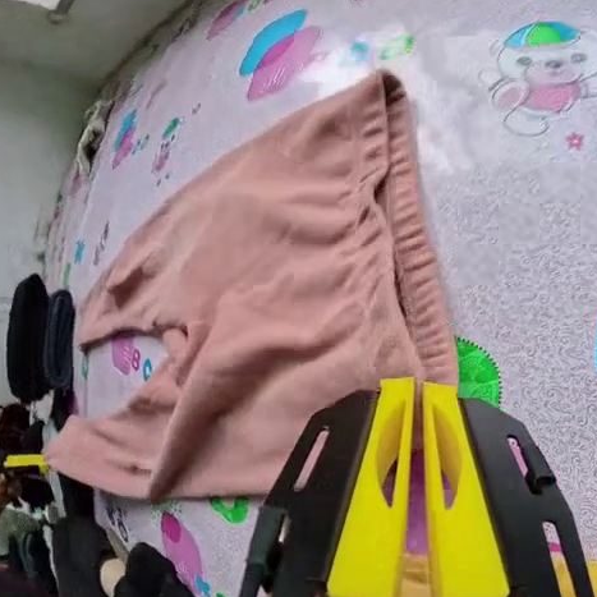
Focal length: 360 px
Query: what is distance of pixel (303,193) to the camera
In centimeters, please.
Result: 60.8 cm
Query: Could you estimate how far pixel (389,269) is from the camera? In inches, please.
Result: 18.3 in
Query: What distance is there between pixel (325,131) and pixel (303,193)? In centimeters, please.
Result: 10.8 cm
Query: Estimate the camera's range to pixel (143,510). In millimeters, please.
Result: 1020 mm
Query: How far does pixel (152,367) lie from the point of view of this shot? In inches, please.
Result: 38.4 in
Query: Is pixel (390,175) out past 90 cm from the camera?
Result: no
